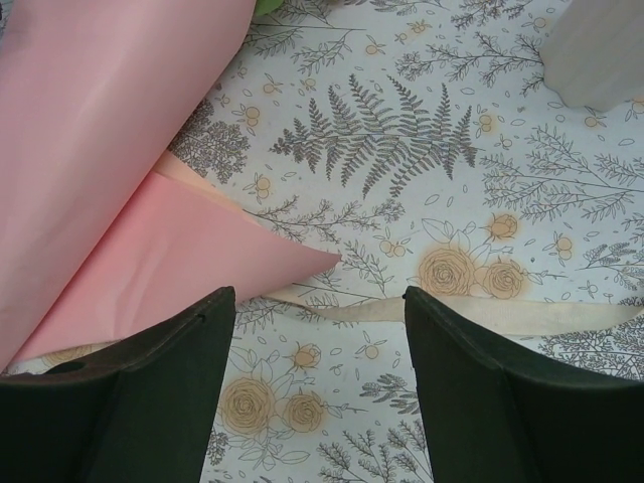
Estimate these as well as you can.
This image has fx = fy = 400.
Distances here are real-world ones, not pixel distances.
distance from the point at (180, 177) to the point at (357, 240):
0.148 m.
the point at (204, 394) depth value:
0.113 m.
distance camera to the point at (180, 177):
0.312 m.
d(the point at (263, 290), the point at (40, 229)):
0.146 m.
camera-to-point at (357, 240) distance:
0.295 m.
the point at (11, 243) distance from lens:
0.245 m.
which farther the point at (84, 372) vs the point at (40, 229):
The point at (40, 229).
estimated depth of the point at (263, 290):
0.270 m.
